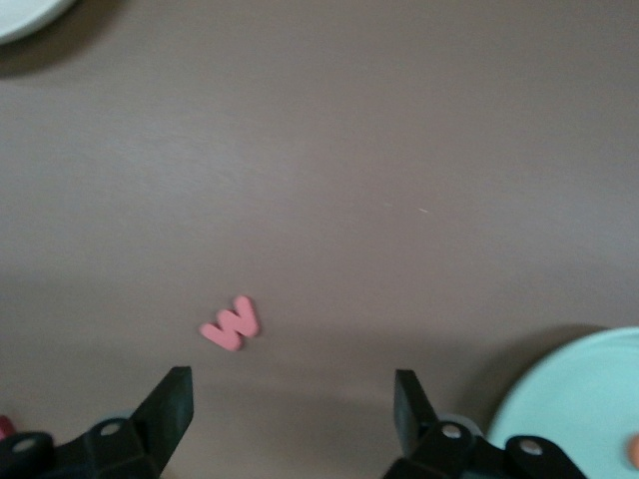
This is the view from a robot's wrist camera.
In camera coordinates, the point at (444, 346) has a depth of 0.253 metres.
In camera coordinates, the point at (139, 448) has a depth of 0.102 metres.
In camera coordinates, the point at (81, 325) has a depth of 0.250 metres.
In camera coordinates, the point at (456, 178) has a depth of 0.257 metres.
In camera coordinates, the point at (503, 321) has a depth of 0.254 metres.
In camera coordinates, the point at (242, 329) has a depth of 0.246 metres.
